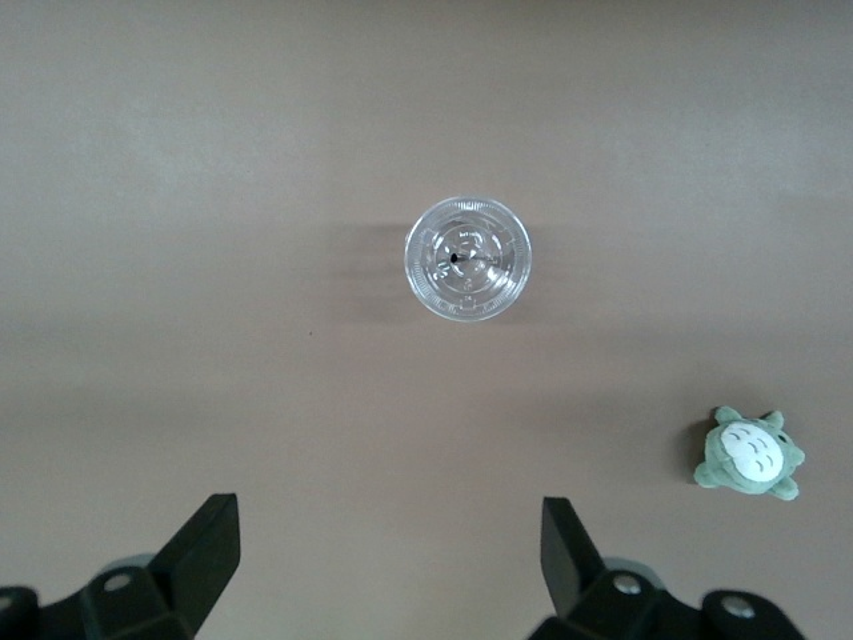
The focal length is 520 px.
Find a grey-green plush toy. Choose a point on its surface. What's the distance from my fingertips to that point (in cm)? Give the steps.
Where the fingertips would meet: pixel (395, 509), depth ≈ 16.4 cm
Grey-green plush toy: pixel (753, 459), depth ≈ 52.5 cm
Forward = object depth - fingertip depth = 52.5 - 16.4 = 36.1 cm
Right of the fingertips ≈ 34.4 cm
Down from the fingertips ≈ 8.1 cm
Total distance = √(forward² + right² + down²) = √(36.1² + 34.4² + 8.1²) = 50.5 cm
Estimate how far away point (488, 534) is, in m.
0.61
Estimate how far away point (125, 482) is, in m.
0.59
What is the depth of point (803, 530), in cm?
61.6
